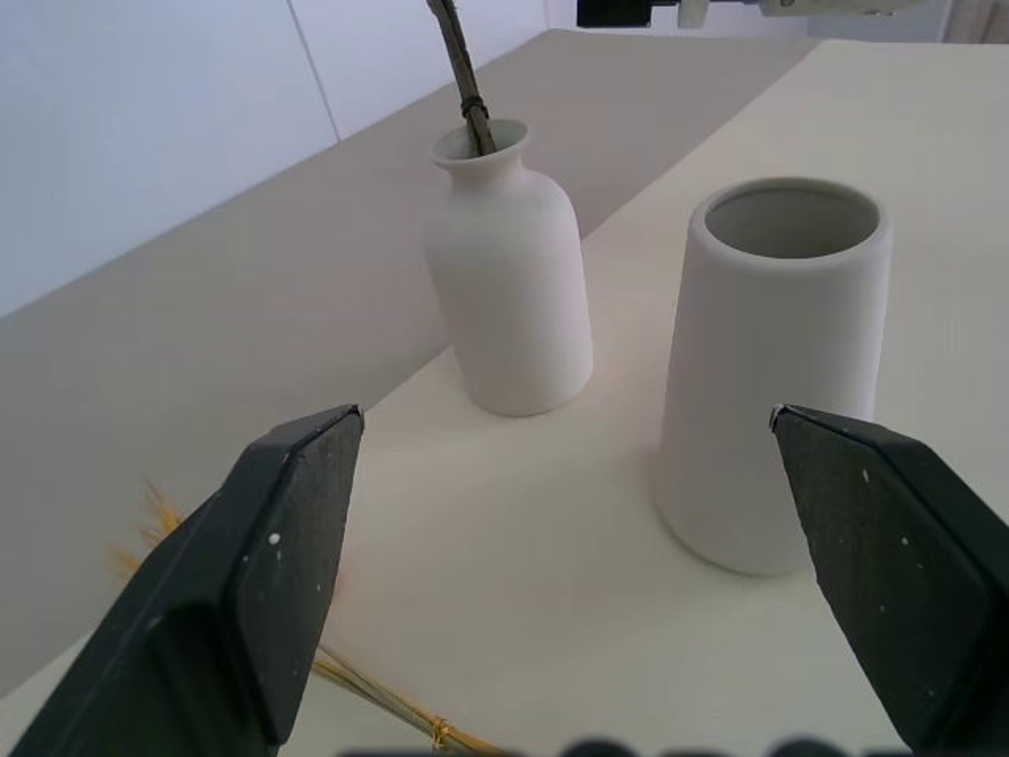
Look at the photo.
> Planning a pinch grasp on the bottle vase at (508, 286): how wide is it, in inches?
2.8 inches wide.
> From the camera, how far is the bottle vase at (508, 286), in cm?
28.2 centimetres, roughly.
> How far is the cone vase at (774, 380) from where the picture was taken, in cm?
About 18.9 centimetres.
